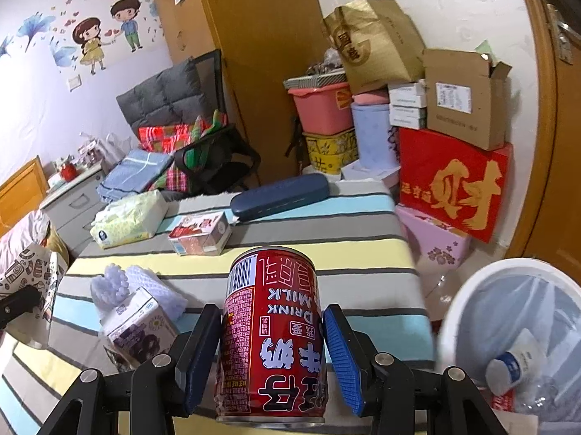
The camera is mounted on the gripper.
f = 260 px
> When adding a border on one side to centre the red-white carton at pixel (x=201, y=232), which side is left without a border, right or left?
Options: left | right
right
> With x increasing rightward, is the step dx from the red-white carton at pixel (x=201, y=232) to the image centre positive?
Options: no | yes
yes
